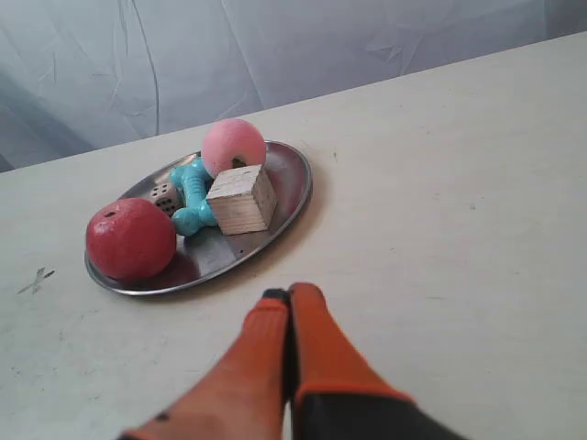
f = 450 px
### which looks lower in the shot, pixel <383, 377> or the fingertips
In the shot, pixel <383, 377> appears lower than the fingertips.

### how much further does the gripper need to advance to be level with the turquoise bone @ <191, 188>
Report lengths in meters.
0.393 meters from the fingertips.

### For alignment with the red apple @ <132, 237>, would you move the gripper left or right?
Easy: left.

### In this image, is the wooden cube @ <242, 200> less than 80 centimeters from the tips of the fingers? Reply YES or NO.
YES.

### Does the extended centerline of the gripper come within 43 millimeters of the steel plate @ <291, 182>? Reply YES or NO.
NO.

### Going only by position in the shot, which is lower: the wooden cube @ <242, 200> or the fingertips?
The fingertips are lower in the shot.

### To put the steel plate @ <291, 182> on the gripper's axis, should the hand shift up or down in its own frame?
For pointing at the steel plate @ <291, 182>, the required vertical shift in the gripper frame is down.

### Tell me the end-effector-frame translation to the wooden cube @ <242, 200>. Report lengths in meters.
Using the gripper's own axes, the move from the fingertips to the wooden cube @ <242, 200> is 0.044 meters left, 0.079 meters down and 0.306 meters forward.

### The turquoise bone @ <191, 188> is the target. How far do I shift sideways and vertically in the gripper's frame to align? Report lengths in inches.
To center the turquoise bone @ <191, 188> on the tool axis, the gripper moves 4.4 inches left and 3.8 inches down.

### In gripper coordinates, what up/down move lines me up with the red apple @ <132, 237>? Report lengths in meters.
The up/down offset of the red apple @ <132, 237> from the tool axis, in gripper coordinates, is 0.107 meters down.

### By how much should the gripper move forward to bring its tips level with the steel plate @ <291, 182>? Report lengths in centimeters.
I'd say 38.3 centimeters.

